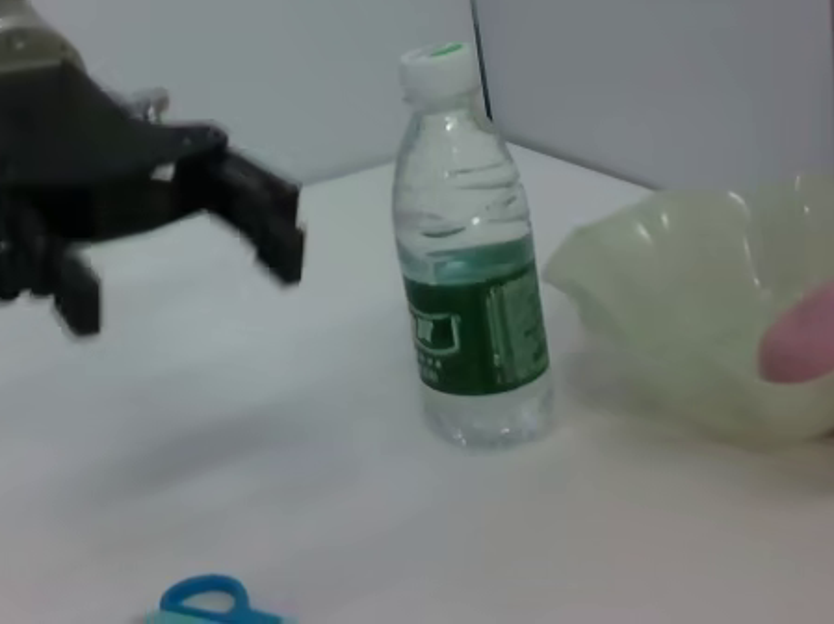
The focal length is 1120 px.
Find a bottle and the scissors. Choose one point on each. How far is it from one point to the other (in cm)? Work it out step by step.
Bottle: at (461, 210), depth ≈ 47.5 cm
Scissors: at (192, 587), depth ≈ 44.4 cm
Gap in the image plane ≈ 18.4 cm
Depth gap = 47.5 - 44.4 = 3.1 cm
Total distance = sqrt(gap in the image plane^2 + depth gap^2) = sqrt(18.4^2 + 3.1^2) = 18.7 cm
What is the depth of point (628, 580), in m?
0.41
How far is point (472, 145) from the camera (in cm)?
47.6
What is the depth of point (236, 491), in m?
0.51
